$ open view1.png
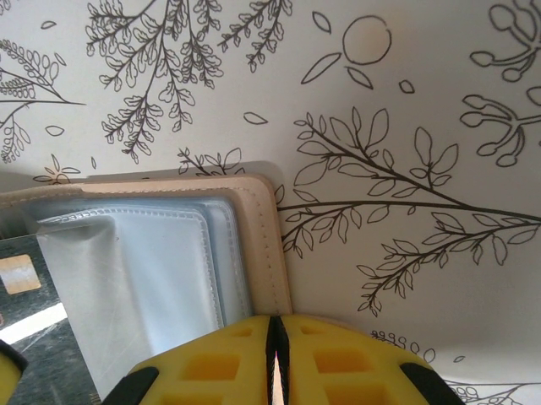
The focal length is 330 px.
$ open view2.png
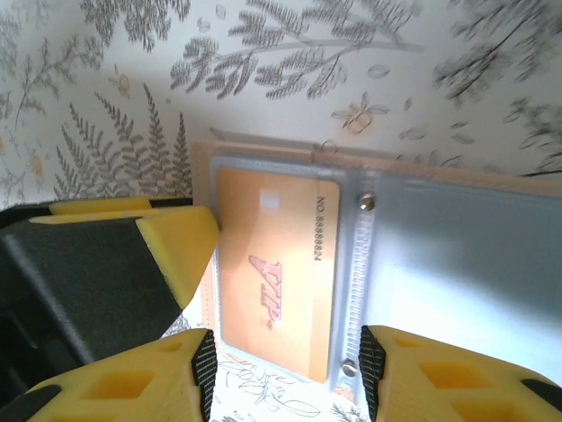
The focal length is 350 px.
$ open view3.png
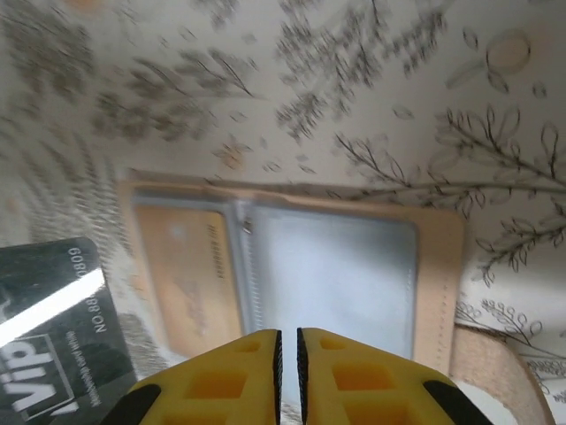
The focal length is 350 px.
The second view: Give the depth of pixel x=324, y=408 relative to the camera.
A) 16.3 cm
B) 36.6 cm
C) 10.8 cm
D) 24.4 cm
A)
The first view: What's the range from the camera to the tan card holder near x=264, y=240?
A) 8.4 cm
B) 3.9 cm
A)
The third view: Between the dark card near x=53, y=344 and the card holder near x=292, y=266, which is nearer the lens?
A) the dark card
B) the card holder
A)
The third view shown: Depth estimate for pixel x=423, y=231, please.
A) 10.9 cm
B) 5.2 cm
A)
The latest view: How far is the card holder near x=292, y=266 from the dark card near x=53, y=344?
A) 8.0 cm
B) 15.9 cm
A)
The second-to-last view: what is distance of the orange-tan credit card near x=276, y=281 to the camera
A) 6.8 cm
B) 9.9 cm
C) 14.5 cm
C)
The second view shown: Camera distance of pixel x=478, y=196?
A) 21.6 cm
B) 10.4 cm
B)
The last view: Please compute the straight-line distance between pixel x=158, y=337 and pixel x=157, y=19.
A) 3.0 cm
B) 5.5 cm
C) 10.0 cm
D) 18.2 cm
D)
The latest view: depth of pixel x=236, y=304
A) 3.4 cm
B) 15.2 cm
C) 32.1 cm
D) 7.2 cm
B)
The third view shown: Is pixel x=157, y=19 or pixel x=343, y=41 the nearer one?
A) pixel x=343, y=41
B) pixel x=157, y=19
A)
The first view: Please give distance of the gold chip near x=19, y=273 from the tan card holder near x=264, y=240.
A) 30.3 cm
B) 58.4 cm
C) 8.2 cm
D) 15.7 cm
C)
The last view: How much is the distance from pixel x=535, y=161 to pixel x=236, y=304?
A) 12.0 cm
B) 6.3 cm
A)
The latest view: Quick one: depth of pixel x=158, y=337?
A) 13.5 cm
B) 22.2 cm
B)
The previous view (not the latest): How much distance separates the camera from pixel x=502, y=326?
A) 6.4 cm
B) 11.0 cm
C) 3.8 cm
B)
